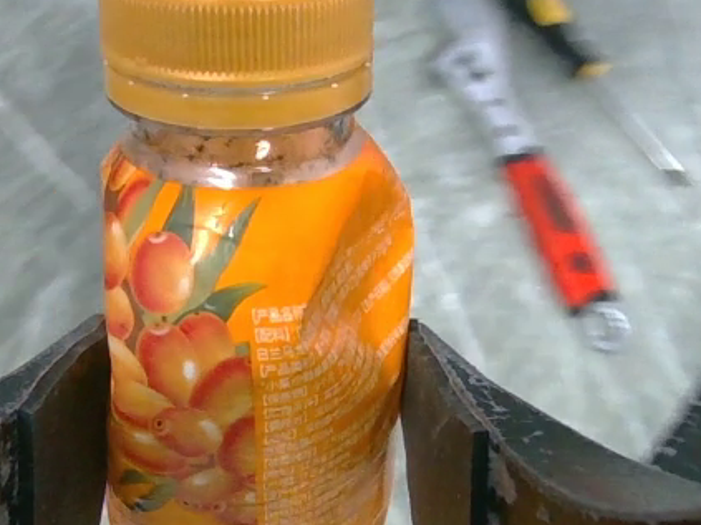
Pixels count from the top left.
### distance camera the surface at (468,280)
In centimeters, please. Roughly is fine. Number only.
44

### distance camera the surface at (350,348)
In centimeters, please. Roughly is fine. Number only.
11

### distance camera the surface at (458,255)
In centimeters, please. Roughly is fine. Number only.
45

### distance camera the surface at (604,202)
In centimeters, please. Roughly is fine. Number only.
49

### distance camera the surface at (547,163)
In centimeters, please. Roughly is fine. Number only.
47

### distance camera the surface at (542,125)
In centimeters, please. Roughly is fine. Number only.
49

